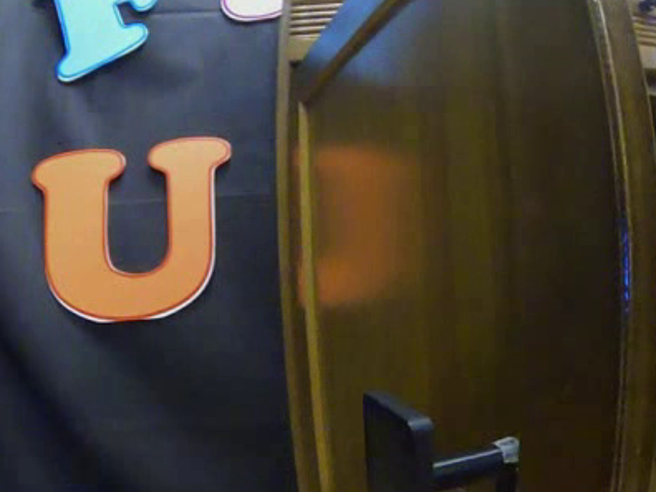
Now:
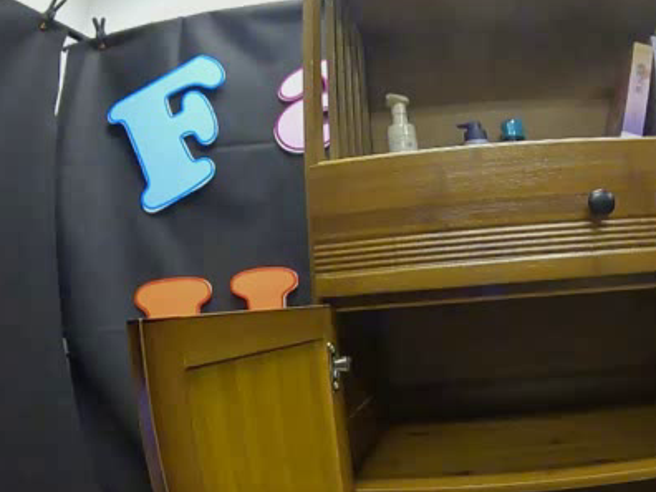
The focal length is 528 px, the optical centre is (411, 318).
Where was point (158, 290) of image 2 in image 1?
[61, 164]
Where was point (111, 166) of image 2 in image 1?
[30, 36]
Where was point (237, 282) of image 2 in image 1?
[156, 154]
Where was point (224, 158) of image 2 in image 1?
[159, 24]
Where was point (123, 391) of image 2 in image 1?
[6, 293]
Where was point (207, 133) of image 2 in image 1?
[145, 0]
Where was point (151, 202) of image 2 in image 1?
[68, 71]
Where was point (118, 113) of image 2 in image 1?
out of view
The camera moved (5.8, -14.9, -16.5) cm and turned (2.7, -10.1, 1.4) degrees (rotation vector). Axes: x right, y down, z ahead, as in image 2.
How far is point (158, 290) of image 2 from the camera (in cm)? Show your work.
Match in image 1: (61, 164)
Lens distortion: too large to triangulate
Depth by eye ≈ 87.6 cm
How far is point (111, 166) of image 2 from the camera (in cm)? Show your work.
Match in image 1: (30, 36)
Lens distortion: too large to triangulate
Depth by eye ≈ 87.3 cm
